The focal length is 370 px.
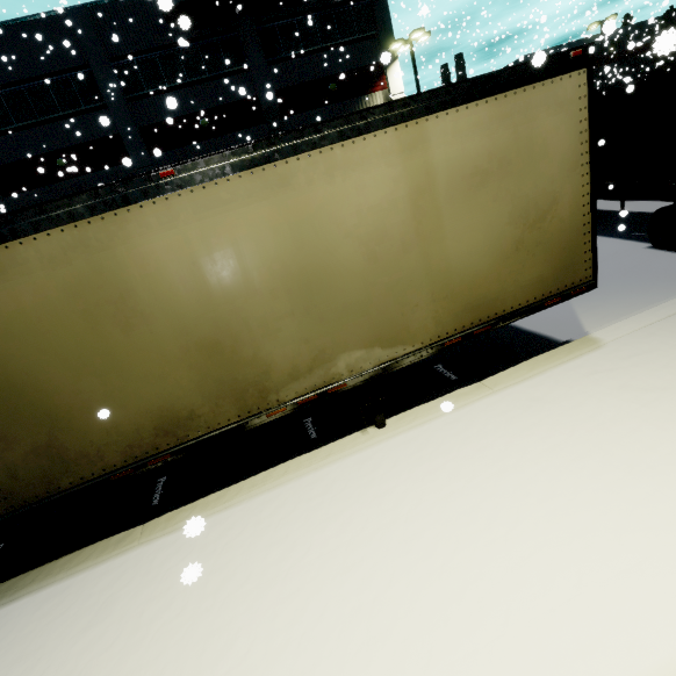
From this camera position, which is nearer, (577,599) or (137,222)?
(577,599)

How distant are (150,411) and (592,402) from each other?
16.8ft

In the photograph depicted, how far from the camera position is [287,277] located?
400cm

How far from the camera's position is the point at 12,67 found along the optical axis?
18.3 m

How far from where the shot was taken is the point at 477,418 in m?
4.81

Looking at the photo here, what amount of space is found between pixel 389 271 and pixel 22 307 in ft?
12.1

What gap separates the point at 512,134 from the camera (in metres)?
4.29

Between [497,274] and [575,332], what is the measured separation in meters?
2.95

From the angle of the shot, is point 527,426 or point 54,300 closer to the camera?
point 54,300

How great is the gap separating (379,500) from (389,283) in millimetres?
2420

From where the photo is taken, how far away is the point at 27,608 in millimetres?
3920

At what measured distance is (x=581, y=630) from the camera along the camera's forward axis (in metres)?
2.55

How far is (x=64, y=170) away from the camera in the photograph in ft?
65.7

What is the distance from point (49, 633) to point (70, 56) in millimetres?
25546

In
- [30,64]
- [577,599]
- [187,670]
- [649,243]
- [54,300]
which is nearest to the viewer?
[577,599]

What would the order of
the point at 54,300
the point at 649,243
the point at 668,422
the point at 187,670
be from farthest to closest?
1. the point at 649,243
2. the point at 668,422
3. the point at 54,300
4. the point at 187,670

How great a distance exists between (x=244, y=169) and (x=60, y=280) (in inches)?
79.6

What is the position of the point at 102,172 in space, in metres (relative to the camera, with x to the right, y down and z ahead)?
(-13.21, -9.27, 20.55)

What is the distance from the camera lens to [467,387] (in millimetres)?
5488

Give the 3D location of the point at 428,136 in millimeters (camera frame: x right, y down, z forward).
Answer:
(948, -2137, 4026)

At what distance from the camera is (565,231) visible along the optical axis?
4861mm

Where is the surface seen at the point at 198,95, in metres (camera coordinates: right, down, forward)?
(-7.90, -13.60, 20.88)

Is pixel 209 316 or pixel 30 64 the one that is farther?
pixel 30 64
